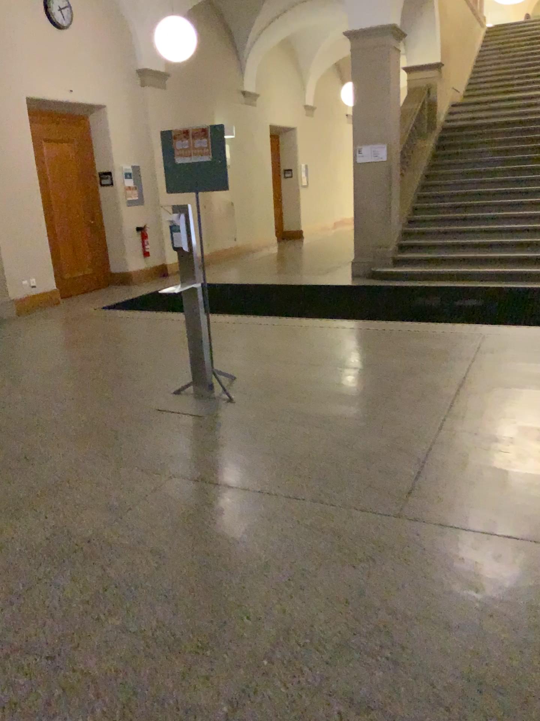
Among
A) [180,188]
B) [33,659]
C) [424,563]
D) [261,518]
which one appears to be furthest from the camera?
[180,188]

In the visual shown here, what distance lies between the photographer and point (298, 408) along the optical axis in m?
3.90

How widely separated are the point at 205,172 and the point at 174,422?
5.40 ft

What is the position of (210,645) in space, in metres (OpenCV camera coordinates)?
(-0.19, 0.96, 1.95)

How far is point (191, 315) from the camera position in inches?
159

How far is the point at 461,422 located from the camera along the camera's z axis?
139 inches

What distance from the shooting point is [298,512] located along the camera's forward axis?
269 centimetres

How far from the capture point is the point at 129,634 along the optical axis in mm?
2023

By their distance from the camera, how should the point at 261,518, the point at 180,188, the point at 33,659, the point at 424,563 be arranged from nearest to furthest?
the point at 33,659
the point at 424,563
the point at 261,518
the point at 180,188

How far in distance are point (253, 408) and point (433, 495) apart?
150cm

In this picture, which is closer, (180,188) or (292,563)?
(292,563)

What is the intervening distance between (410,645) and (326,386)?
2473 millimetres

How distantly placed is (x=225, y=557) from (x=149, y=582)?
312 mm

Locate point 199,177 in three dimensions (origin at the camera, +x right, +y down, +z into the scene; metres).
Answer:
(-0.45, -1.15, 3.91)

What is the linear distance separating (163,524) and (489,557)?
138cm

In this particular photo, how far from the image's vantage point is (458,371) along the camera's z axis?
4414mm

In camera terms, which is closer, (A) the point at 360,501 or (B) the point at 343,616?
(B) the point at 343,616

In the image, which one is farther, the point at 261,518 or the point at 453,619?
the point at 261,518

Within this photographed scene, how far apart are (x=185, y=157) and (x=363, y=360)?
6.78 ft

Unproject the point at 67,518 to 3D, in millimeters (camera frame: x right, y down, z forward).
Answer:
(-937, 770, 2770)

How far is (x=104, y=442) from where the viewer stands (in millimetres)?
3576

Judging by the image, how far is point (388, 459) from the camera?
3.14m

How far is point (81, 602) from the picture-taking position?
2191 mm
